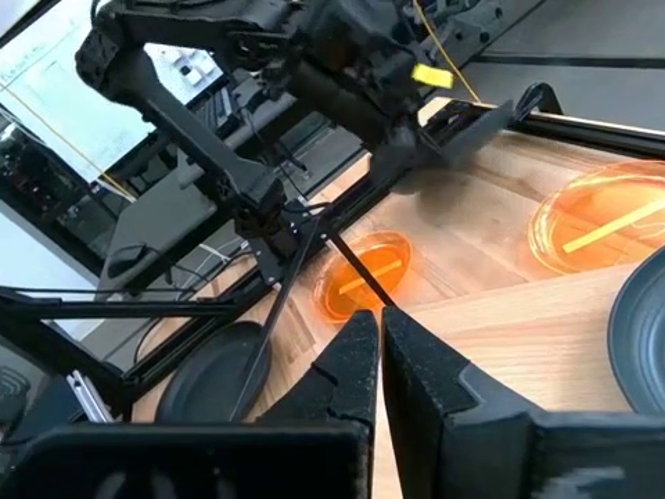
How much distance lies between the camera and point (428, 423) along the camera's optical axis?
0.066m

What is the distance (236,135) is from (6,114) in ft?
10.027

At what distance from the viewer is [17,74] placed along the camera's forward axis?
3.026 metres

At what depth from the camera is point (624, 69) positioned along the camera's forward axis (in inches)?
88.90

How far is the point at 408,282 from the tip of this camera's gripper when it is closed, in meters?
0.463

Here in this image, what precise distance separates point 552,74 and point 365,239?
252.0cm

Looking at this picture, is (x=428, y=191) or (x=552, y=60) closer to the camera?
(x=428, y=191)

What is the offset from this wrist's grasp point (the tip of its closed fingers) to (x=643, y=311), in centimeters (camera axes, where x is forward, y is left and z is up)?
(18.4, -19.4, -2.2)

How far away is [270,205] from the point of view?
66.4 centimetres

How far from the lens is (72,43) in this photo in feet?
9.929

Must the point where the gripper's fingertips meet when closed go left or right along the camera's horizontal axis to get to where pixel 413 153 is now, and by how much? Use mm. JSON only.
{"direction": "right", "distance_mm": 67}

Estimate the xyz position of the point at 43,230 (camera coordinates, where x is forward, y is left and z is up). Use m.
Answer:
(3.541, 2.274, 0.147)

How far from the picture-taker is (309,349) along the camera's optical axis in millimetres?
581

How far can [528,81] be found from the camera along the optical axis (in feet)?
8.930

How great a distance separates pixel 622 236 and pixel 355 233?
15.05 inches

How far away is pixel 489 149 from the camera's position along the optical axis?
2.207ft

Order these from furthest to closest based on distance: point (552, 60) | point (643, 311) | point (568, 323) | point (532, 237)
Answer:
point (552, 60), point (532, 237), point (568, 323), point (643, 311)

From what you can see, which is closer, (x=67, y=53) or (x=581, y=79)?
(x=581, y=79)

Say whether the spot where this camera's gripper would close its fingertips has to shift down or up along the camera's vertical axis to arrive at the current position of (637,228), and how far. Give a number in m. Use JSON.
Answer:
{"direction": "up", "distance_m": 0.039}

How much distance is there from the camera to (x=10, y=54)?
9.760 feet

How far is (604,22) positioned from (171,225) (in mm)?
2923

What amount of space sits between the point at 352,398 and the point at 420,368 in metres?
0.015

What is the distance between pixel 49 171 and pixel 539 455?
3.993 metres

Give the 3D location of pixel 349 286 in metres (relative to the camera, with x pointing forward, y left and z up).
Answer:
(0.628, -0.025, -0.051)

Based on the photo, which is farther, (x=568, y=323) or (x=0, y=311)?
(x=0, y=311)

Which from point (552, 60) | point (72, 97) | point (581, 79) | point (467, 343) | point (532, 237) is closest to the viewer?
point (467, 343)

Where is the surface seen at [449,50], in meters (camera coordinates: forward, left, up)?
(3.679, -0.963, 1.634)
